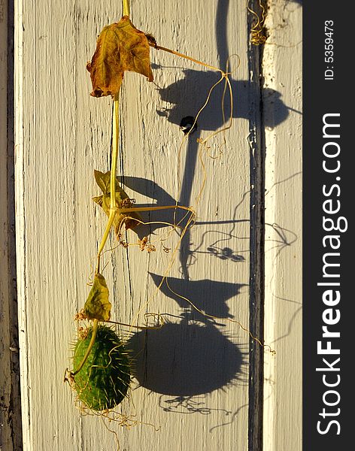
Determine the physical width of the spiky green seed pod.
3.1 centimetres.
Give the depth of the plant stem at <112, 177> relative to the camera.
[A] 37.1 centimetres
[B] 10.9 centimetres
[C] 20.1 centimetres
A
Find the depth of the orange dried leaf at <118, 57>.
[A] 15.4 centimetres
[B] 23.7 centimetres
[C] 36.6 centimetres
C
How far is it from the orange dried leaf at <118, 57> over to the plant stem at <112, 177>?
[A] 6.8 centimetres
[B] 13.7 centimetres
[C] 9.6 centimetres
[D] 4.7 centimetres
A
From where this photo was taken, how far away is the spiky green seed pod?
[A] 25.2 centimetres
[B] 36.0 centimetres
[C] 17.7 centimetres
B
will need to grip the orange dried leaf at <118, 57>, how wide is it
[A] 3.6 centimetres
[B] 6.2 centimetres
A
